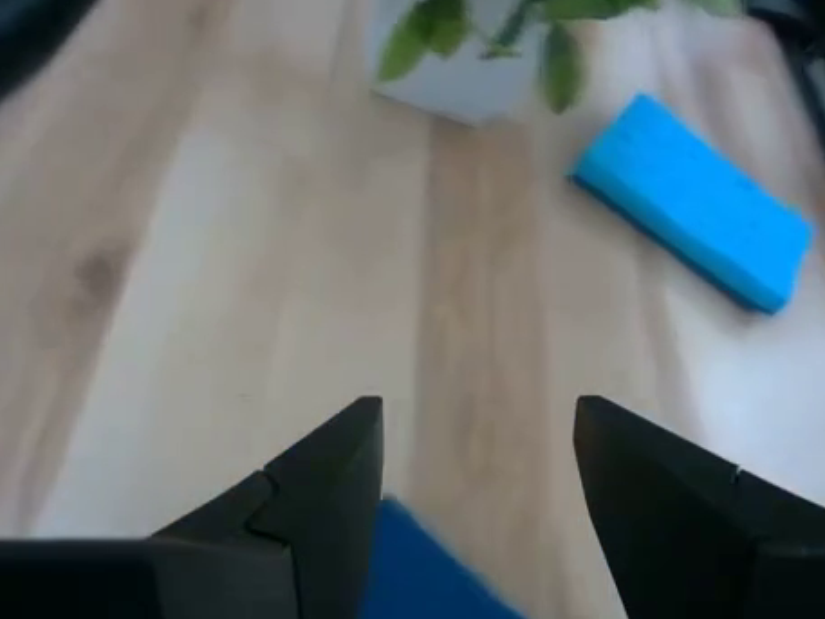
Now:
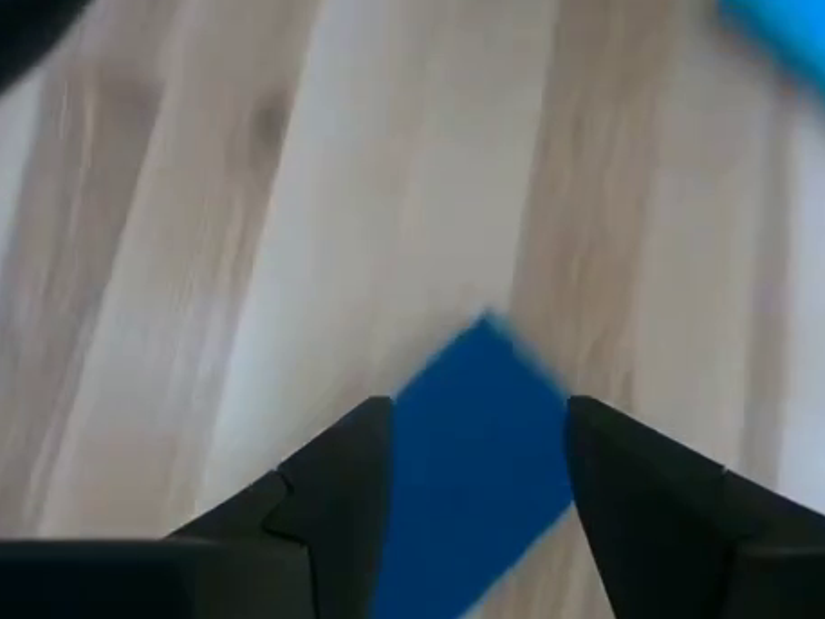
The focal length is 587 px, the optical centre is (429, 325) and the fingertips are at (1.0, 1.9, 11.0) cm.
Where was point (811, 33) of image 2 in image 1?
[662, 206]
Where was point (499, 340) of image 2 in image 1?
[404, 521]
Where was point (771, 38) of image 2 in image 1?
[623, 211]
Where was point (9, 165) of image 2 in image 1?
out of view
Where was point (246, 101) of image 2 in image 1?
[69, 252]
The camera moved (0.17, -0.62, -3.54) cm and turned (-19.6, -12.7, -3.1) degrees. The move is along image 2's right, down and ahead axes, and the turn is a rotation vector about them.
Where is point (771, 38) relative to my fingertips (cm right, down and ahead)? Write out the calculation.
Same point in image 1: (623, 211)
Lens distortion: small
With the camera's turn undone = (623, 211) rotated by (19.6, 12.7, 3.1) degrees = (840, -34)
Shift in y = -34 − 38 = -72 px
Pixels from centre = -34 − 325 = -359 px
Depth = (focal length × move down − pixels from centre × move ahead) ÷ shift = (587 × (-0.62) − (-359) × (-3.54)) ÷ (-72) = (-363.94 − 1270.86) ÷ (-72) = -1634.8 ÷ (-72) = 22.7 cm
Right of the camera ≈ 13.5 cm
Down from the camera ≈ -11.2 cm
Offset = (right, down, depth) − fingertips = (13.5, -11.2, 22.7) − (1.0, 1.9, 11.0) = (12.5, -13.1, 11.7) cm
Between the fingers? no
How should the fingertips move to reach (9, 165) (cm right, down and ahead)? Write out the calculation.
Same point in image 1: out of view, so can't triangulate
Depth ≈ 19.0 cm
Right of the camera ≈ -13.8 cm
Down from the camera ≈ -5.3 cm
Offset = (right, down, depth) − fingertips = (-13.8, -5.3, 19.0) − (1.0, 1.9, 11.0) = (-14.8, -7.2, 8.0) cm
Between the fingers? no
